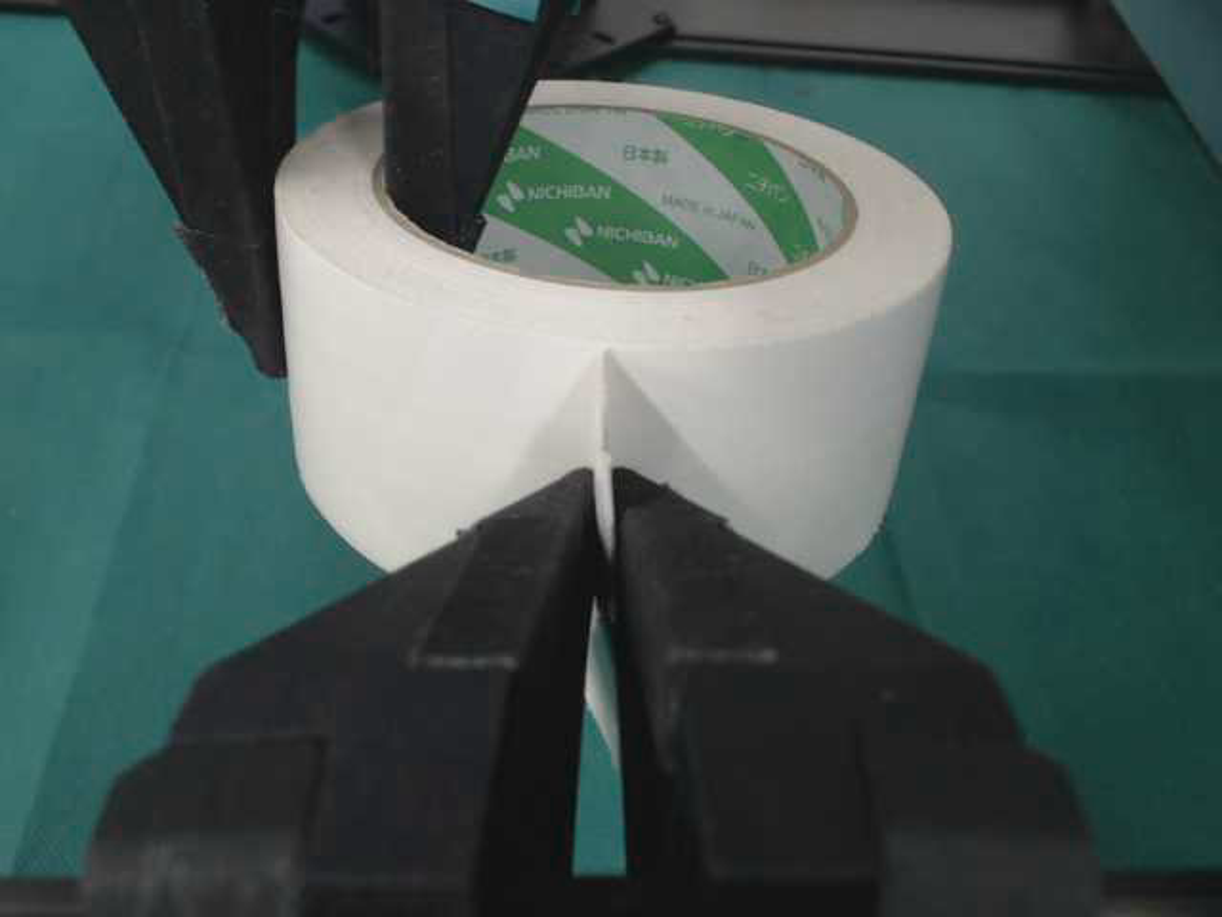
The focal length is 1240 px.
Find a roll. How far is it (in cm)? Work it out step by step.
Position in the image: (694, 304)
Opposite edges: (285, 322), (930, 331)
Size in the image = sqrt((930 - 285)^2 + (331 - 322)^2) = 645 px
Real size: about 9.5 cm
Depth = focal length * real size / size in the image = 1240 * 9.5 / 645 = 18.3 cm
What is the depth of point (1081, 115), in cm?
62.3
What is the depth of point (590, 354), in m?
0.166
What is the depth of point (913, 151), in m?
0.579
